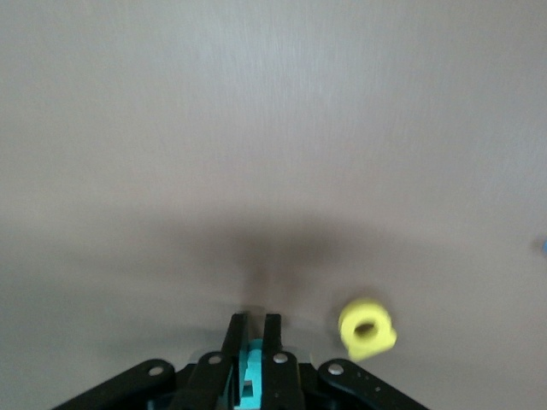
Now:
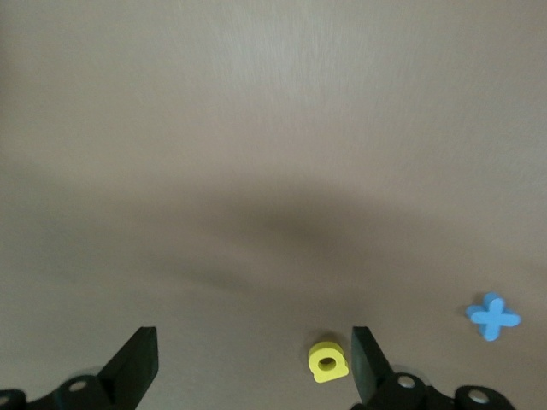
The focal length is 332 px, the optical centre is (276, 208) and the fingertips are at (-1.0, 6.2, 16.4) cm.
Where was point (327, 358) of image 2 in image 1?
[366, 323]
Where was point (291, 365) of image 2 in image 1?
[313, 342]
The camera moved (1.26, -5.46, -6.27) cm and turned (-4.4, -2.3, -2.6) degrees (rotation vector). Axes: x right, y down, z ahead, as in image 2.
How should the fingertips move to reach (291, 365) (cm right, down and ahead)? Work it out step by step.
Match in image 1: (313, 342)
Lens distortion: small
Without the rotation = (313, 342) rotated by (4.4, 2.3, 2.6) degrees = (320, 316)
Shift in y = 316 - 365 = -49 px
Pixels from centre = 316 - 208 = 108 px
Depth = (focal length × move down - pixels from centre × move ahead) / shift = (332 × (-5.46) - 108 × (-6.27)) / (-49) = (-1812.72 - (-677.16)) / (-49) = -1135.56 / (-49) = 23.2 cm
Right of the camera = (x - centre x) × depth / focal length = (291 - 276) × 23.2 / 332 = 1.0 cm
Down from the camera = (y - centre y) × depth / focal length = (365 - 208) × 23.2 / 332 = 11.0 cm
Offset = (right, down, depth) - fingertips = (1.0, 11.0, 23.2) - (-1.0, 6.2, 16.4) = (2.0, 4.8, 6.8) cm
Between the fingers? no
